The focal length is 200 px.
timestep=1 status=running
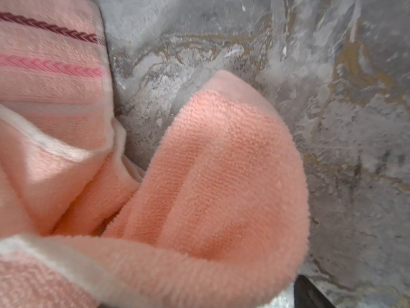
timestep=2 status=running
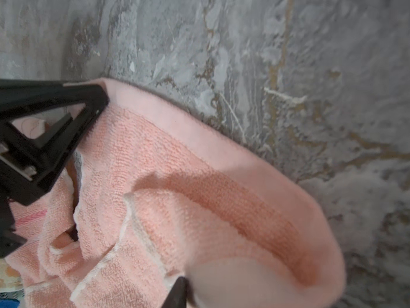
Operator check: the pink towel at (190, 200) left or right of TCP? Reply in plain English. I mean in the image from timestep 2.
Confirmed: left.

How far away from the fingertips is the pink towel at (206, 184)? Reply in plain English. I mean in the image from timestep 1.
About 0.046 m from the pink towel at (206, 184).

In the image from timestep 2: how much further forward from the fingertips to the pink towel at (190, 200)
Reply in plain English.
I'd say 0.029 m.

